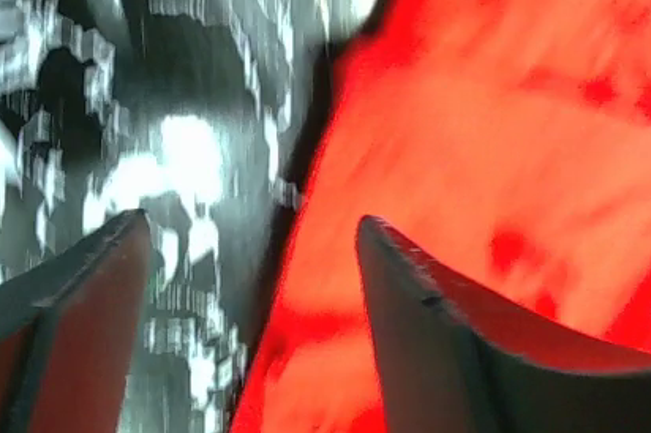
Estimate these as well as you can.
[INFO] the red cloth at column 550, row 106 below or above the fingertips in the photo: Above.
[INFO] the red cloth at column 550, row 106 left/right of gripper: Right.
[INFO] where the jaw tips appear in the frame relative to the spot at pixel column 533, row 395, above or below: Above.
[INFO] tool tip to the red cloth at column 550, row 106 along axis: 6.3 cm.
